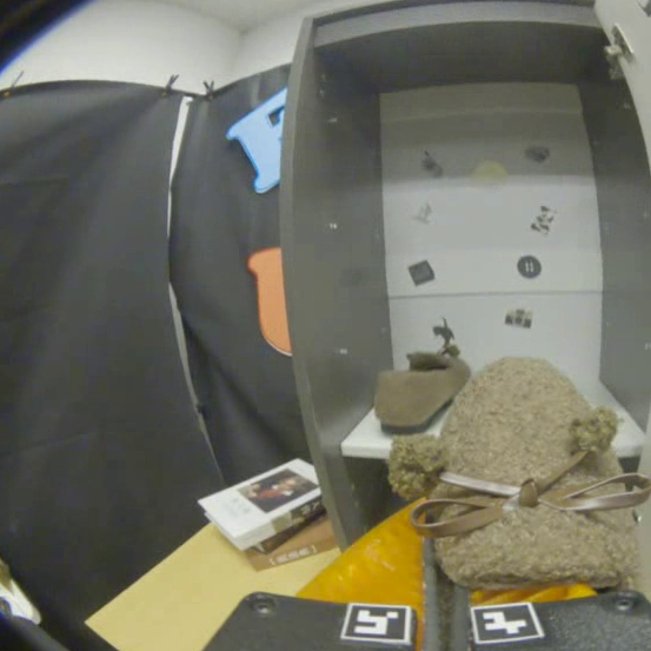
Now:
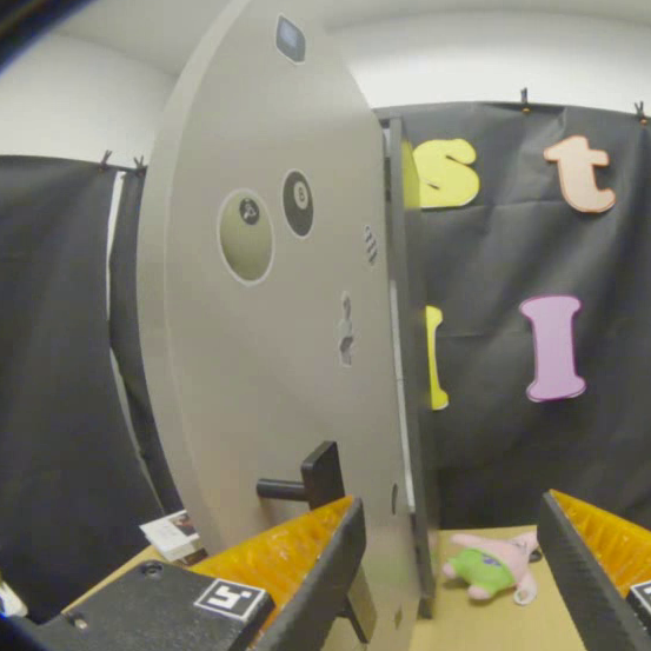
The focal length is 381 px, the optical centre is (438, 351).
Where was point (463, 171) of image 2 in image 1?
hidden
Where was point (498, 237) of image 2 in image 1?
hidden
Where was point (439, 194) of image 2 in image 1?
hidden
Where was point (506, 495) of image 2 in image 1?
hidden
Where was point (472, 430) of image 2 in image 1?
hidden
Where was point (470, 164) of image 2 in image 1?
hidden
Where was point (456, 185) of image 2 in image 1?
hidden
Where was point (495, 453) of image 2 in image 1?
hidden
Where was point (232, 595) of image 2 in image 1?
on the gripper
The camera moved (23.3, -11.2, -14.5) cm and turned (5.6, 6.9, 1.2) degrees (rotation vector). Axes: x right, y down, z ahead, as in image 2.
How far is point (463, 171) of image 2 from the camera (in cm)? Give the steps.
In image 1: hidden, so can't triangulate
Estimated depth ~ 94.3 cm
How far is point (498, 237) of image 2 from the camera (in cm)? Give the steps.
In image 1: hidden, so can't triangulate
Estimated depth ~ 95.8 cm
